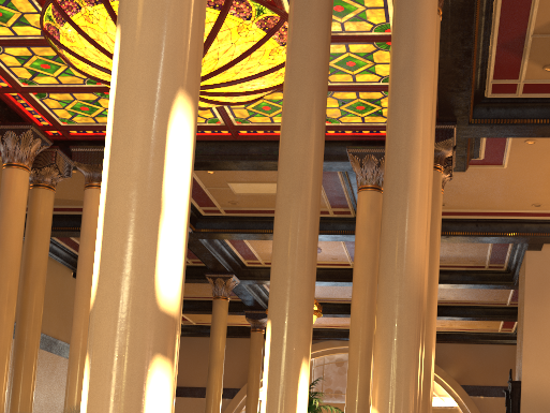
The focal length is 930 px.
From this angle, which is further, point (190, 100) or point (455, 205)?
point (455, 205)

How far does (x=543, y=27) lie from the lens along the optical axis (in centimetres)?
1030

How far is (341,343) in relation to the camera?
93.8 ft

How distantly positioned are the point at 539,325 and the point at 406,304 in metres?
11.1

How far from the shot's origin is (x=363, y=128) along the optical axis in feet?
43.1

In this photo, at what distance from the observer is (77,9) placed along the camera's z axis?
10.3 m

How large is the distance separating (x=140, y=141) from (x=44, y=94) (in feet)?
31.7

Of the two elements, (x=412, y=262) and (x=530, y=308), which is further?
(x=530, y=308)

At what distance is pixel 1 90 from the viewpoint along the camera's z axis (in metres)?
12.9

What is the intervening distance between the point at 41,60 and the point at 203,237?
6.70 metres

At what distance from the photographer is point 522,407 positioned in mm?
16614

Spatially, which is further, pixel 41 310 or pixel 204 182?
pixel 204 182

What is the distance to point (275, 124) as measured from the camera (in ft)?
43.8

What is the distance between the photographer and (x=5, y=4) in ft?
35.3

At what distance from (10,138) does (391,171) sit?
7.54 metres

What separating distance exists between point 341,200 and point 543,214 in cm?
356

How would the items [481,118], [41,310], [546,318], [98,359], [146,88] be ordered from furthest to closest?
[546,318], [41,310], [481,118], [146,88], [98,359]

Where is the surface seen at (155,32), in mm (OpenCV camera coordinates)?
(-464, -654, 3851)

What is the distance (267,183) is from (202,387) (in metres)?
14.9

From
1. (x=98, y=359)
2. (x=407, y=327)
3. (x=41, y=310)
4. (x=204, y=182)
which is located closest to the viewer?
(x=98, y=359)

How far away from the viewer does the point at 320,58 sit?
755 centimetres

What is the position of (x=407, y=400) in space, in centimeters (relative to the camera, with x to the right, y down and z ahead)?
(98, 139, 659)

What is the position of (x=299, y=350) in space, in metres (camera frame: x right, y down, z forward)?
(0.19, 1.06, 6.86)
